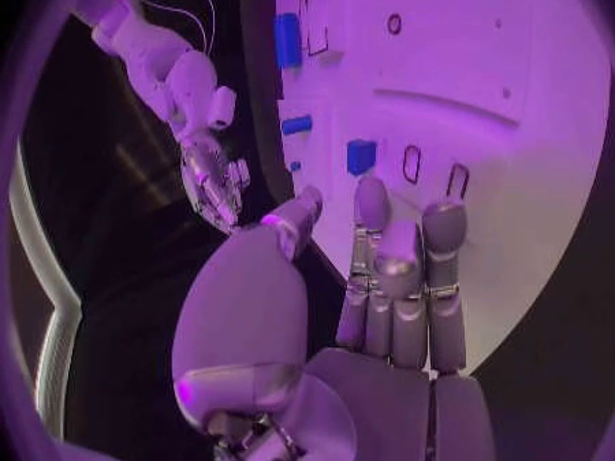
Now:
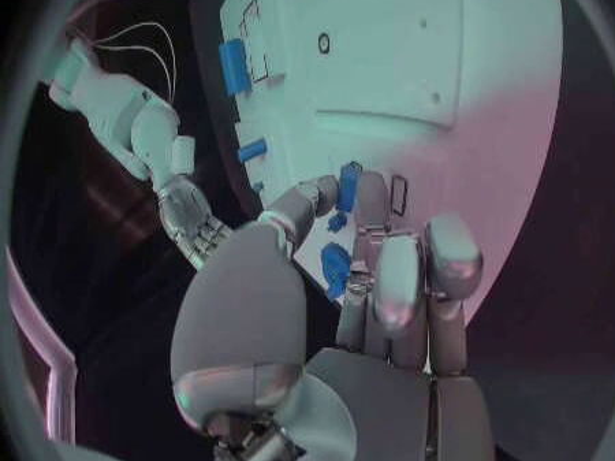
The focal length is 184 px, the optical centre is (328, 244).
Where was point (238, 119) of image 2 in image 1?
[282, 96]
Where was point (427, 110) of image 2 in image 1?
[496, 103]
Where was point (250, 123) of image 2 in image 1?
[296, 99]
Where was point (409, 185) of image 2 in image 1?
[470, 175]
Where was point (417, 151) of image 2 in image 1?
[481, 143]
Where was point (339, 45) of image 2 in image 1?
[411, 28]
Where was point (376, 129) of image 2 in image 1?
[441, 115]
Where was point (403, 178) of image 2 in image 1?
[465, 168]
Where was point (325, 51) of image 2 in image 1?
[395, 31]
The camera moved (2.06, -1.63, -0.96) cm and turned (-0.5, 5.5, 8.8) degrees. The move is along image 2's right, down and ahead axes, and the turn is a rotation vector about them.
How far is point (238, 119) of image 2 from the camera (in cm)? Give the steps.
Same point in image 1: (282, 96)
Lens distortion: too large to triangulate
Depth by eye: about 27.8 cm
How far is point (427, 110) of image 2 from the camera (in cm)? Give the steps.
Same point in image 1: (496, 103)
Lens distortion: too large to triangulate
Depth by eye: about 7.9 cm
